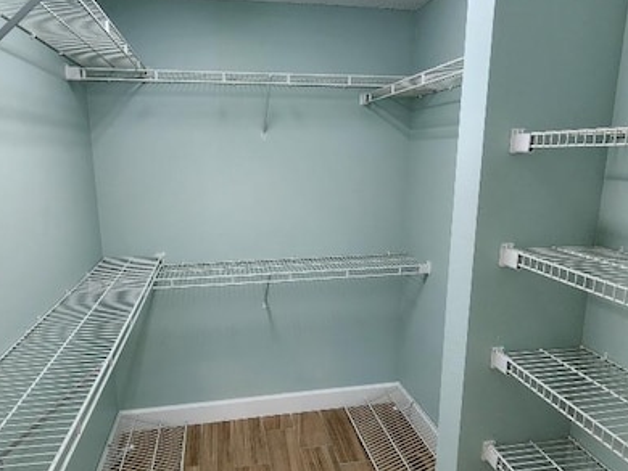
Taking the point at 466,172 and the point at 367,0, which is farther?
the point at 367,0

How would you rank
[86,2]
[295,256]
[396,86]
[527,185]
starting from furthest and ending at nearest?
[295,256] → [396,86] → [527,185] → [86,2]

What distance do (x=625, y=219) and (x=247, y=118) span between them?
157 cm

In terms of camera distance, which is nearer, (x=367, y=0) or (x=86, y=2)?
(x=86, y=2)

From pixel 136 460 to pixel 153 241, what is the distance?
1077mm

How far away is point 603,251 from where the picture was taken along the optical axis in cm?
119

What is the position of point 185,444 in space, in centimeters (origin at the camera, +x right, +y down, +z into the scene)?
(-67, 109, 217)

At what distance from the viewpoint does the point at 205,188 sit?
2127 millimetres

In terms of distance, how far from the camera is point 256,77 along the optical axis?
6.67ft

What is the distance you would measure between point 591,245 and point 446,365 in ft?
1.75

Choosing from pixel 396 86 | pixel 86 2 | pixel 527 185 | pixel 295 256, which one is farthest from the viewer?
pixel 295 256

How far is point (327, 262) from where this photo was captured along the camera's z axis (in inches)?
90.9

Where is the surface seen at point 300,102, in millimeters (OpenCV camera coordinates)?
(-78, -660, 2156)

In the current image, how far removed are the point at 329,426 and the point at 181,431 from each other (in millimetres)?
809

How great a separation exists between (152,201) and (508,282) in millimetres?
1610

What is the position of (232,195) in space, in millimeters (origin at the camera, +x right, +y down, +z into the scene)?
(-420, -200, 2164)

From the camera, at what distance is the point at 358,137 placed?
2.27m

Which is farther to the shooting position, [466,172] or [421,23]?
[421,23]

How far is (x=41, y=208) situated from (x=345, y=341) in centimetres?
170

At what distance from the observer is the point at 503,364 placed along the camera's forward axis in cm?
120

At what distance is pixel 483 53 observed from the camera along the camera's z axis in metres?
1.13

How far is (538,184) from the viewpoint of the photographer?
3.90 ft

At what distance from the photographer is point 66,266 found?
5.17ft
